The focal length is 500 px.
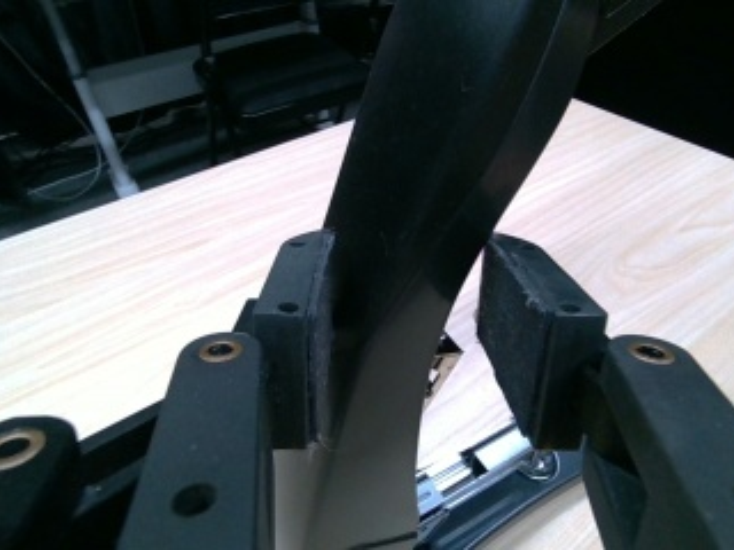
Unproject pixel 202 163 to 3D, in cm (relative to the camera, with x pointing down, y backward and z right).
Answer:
(-40.0, -179.3, -58.9)

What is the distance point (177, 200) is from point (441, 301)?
424 mm

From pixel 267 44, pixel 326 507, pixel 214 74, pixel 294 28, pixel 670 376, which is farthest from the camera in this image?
pixel 294 28

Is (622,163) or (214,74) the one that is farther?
(214,74)

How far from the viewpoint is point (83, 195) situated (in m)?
1.671

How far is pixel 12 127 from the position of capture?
5.773ft

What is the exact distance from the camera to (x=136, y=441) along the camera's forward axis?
0.068 meters

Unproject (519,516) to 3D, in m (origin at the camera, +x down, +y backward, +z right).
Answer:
(0.116, -0.237, 0.073)

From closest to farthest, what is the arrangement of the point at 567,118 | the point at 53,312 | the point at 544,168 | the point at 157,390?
the point at 157,390 < the point at 53,312 < the point at 544,168 < the point at 567,118

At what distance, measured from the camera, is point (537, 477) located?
0.792 feet

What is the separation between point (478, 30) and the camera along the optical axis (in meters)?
0.086

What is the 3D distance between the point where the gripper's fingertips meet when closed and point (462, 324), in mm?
230

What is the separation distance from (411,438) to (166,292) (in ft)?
0.996

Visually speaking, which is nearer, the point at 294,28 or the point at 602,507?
the point at 602,507

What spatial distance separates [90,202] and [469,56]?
1814 mm

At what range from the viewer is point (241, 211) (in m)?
0.450

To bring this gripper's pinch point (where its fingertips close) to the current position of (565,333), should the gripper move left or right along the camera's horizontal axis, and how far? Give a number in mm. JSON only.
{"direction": "right", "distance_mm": 19}

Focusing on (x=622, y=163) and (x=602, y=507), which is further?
(x=622, y=163)

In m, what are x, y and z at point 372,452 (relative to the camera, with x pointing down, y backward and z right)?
(0.041, -0.116, 0.001)

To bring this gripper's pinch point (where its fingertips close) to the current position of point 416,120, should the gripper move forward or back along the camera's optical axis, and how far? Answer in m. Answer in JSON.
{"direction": "back", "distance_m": 0.021}

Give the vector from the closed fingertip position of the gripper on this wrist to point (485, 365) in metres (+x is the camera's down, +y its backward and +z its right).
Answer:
(0.049, -0.197, 0.063)

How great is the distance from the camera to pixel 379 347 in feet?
0.327

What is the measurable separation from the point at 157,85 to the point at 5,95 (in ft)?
1.887

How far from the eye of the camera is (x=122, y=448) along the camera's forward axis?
67 millimetres

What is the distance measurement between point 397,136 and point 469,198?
0.73 inches

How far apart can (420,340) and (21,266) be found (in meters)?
0.423

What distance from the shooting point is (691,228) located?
0.401 m
